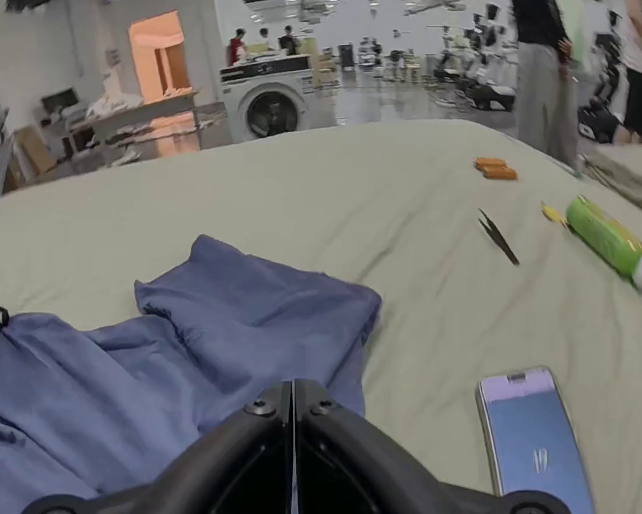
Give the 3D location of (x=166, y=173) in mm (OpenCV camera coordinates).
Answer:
(-437, -235, 862)

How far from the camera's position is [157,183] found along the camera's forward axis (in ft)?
2.613

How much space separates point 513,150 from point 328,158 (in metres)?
0.498

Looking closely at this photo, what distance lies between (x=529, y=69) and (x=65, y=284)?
1937 mm

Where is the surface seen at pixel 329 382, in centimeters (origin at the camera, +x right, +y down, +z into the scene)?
(0.8, 10.3, 26.2)

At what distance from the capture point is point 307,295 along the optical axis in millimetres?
348

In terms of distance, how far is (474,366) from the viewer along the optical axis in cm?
27.0

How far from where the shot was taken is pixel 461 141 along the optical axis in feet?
2.763

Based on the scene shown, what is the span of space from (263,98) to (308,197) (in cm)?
168.0

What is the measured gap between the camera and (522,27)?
1217 millimetres

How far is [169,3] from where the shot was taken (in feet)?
16.112

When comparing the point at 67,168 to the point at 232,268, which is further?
the point at 67,168

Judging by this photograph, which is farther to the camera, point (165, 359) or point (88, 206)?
point (88, 206)

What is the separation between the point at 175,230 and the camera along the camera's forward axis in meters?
0.548

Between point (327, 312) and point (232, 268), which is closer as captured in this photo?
point (327, 312)

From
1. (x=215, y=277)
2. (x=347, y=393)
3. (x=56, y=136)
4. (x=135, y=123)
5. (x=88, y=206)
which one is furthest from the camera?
(x=56, y=136)

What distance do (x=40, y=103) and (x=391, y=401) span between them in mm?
6886

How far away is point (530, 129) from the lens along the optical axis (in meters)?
1.434

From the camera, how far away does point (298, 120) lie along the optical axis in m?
2.064

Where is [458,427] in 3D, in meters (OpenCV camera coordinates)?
(0.108, 0.132, 0.226)

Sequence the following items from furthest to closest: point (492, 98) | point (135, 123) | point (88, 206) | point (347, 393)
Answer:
1. point (492, 98)
2. point (135, 123)
3. point (88, 206)
4. point (347, 393)

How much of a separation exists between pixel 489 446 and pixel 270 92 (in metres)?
2.157

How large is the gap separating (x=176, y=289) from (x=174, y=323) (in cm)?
7.1
